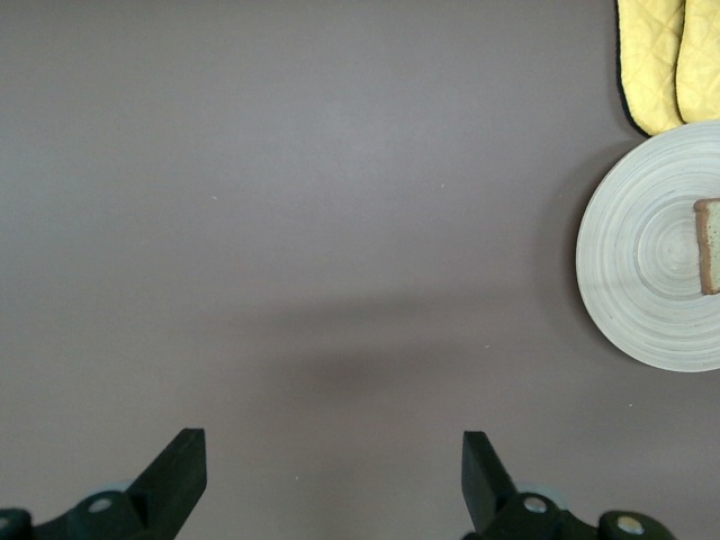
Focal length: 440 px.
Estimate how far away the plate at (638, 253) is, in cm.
53.1
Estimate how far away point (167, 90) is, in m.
0.517
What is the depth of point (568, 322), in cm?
55.7
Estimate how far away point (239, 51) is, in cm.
51.0
